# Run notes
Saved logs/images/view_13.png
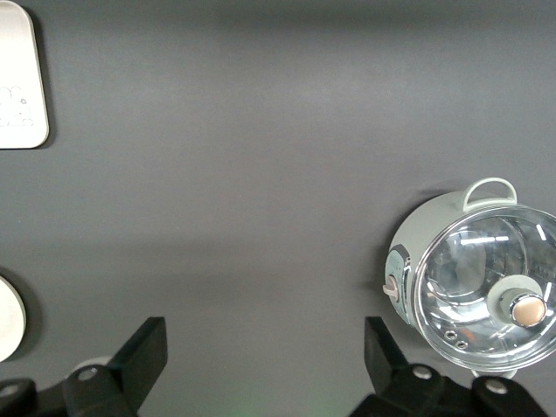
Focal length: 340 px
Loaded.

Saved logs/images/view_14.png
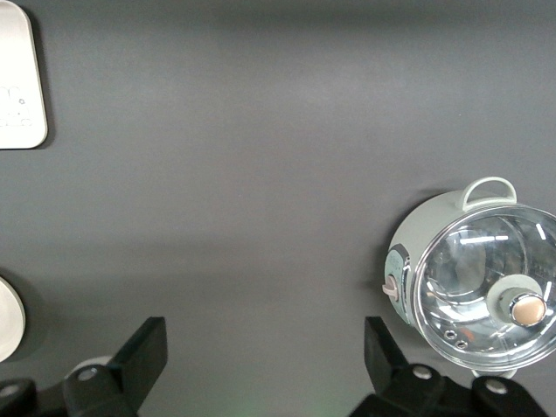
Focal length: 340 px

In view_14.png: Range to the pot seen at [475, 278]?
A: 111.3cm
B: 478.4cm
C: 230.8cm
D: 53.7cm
D
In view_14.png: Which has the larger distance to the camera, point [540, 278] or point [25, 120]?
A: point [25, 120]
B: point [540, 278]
A
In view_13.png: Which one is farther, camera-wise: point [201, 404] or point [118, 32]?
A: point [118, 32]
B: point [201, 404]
B
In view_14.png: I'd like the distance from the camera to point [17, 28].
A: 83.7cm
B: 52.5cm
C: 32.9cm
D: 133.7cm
B
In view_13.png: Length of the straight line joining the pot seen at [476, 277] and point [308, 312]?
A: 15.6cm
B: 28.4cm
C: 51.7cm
B
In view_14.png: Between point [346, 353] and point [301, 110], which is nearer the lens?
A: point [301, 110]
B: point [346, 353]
A
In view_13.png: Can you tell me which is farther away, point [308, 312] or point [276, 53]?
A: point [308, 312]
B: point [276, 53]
A
